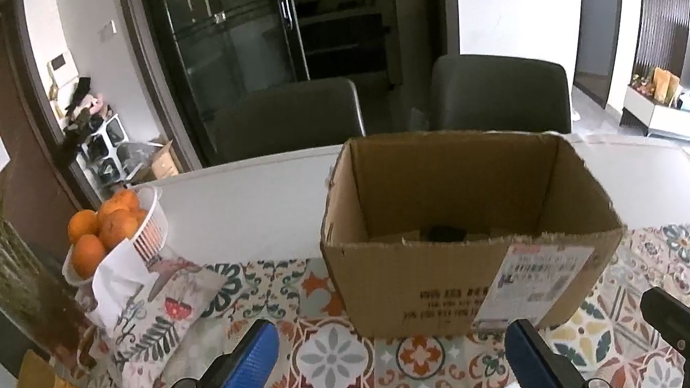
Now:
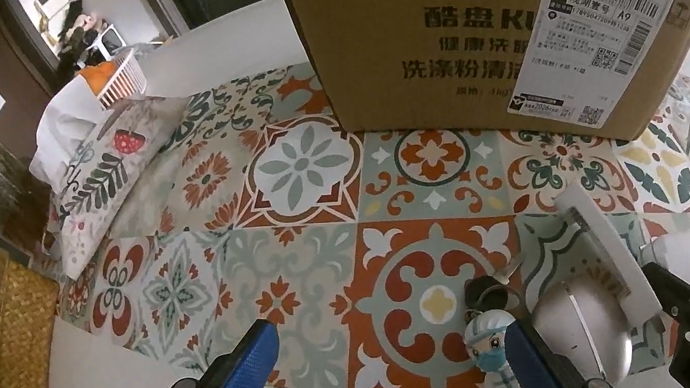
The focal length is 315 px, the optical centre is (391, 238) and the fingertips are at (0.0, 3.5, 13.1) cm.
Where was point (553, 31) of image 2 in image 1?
[501, 292]
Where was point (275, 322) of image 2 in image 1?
out of view
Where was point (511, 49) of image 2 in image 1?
[472, 304]
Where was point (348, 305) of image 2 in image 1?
out of view
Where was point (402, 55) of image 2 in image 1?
[404, 309]
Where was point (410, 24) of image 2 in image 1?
[410, 297]
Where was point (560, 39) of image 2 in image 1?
[505, 294]
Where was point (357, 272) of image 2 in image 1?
out of view
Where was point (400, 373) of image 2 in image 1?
out of view
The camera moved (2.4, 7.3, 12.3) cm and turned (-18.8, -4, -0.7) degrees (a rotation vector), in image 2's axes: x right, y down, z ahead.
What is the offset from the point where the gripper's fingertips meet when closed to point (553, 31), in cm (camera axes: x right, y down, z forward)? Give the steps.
Match in image 1: (501, 292)
Lens distortion: too large to triangulate
Depth by eye: about 12.1 cm
Right of the camera: about 8.4 cm
Down from the camera: about -10.7 cm
Offset = (right, down, depth) - fingertips = (8.4, -10.7, 12.1) - (0.0, 3.5, 13.1) = (8.4, -14.2, -1.0) cm
Between the fingers? no
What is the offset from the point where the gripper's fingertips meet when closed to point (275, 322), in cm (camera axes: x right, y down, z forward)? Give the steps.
Match in image 1: out of view, so can't triangulate
Depth by eye: about 17.1 cm
Right of the camera: about -6.8 cm
Down from the camera: about 5.0 cm
Offset = (right, down, depth) - fingertips = (-6.8, 5.0, 17.1) - (0.0, 3.5, 13.1) = (-6.8, 1.5, 4.0) cm
Between the fingers? no
